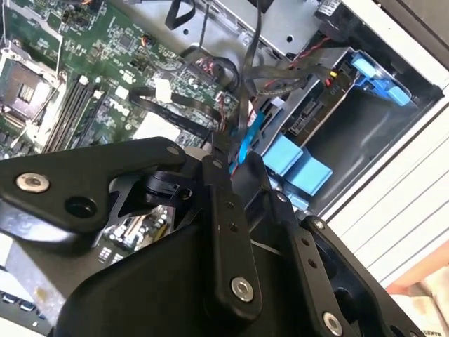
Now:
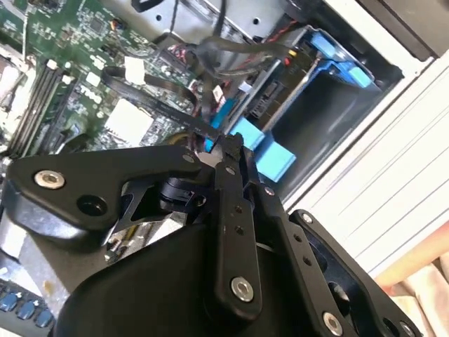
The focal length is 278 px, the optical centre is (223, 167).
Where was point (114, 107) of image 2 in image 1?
[142, 120]
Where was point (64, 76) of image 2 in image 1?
[96, 92]
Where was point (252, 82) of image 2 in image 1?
[286, 97]
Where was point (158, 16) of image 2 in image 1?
[185, 30]
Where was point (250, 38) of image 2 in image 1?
[283, 54]
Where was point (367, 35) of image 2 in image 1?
[408, 57]
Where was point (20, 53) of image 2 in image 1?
[53, 69]
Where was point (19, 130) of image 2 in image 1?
[49, 143]
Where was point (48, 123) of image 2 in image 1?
[78, 136]
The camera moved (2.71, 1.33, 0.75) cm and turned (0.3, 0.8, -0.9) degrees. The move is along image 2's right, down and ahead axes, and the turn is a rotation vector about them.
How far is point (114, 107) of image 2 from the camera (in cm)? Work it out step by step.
In image 1: (142, 120)
Lens distortion: small
Corrected for the turn = (142, 120) rotated by (-0.3, -0.8, 0.9) degrees = (139, 120)
Shift in x = 139 - 114 = 25 px
Pixels from centre = 139 - 223 = -84 px
Depth = (focal length * move right - pixels from centre * move ahead) / shift = (278 * 2.71 - (-84) * 0.75) / 25 = (753.38 - (-63)) / 25 = 816.38 / 25 = 32.7 cm
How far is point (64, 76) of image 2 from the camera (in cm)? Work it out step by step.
In image 1: (96, 92)
Lens distortion: small
Corrected for the turn = (96, 92) rotated by (-0.3, -0.8, 0.9) degrees = (93, 91)
Shift in x = 93 - 64 = 29 px
Pixels from centre = 93 - 223 = -130 px
Depth = (focal length * move right - pixels from centre * move ahead) / shift = (278 * 2.71 - (-130) * 0.75) / 29 = (753.38 - (-97.5)) / 29 = 850.88 / 29 = 29.3 cm
